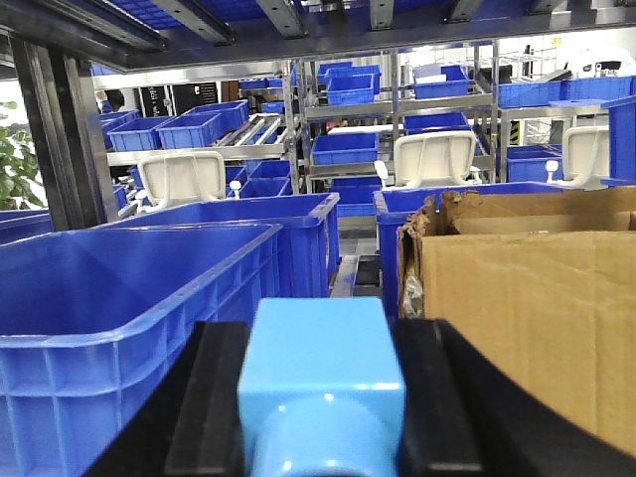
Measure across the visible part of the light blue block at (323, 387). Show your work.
Actual size ≈ 2.9 cm
Opposite edges: (238, 387), (404, 387)
Size in the image = 404 - 238 = 166 px
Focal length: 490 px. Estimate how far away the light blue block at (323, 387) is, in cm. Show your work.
Depth = focal length · actual size / size in the image = 490 · 2.9 / 166 = 8.6 cm
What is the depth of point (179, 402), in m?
0.08
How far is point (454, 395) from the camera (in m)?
0.09
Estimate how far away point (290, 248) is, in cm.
66.6
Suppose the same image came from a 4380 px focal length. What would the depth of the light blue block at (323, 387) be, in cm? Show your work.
Depth = focal length · actual size / size in the image = 4380 · 2.9 / 166 = 76.5 cm
